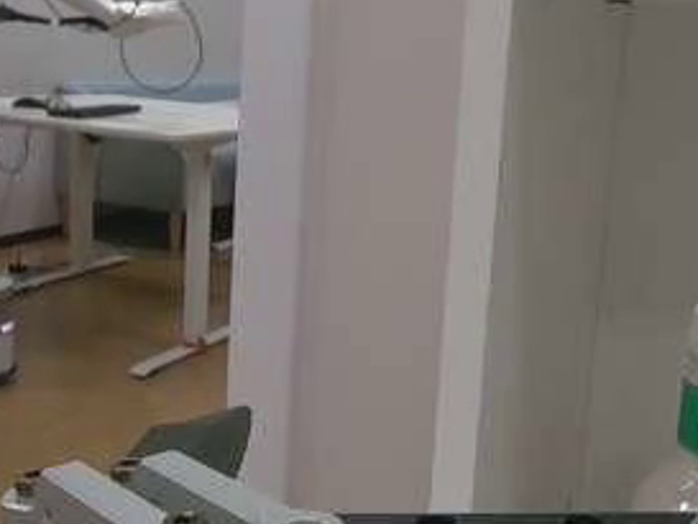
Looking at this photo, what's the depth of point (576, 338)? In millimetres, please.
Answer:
Somewhere near 562 millimetres.
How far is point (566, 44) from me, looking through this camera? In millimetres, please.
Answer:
It's 443 millimetres away.
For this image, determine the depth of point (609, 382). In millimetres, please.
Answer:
614 millimetres or so.
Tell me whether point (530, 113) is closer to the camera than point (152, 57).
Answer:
yes
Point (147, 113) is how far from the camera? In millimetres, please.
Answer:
Depth: 3349 millimetres.
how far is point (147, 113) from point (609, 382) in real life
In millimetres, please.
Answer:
I'd say 2912 millimetres.
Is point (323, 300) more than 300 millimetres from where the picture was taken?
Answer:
yes
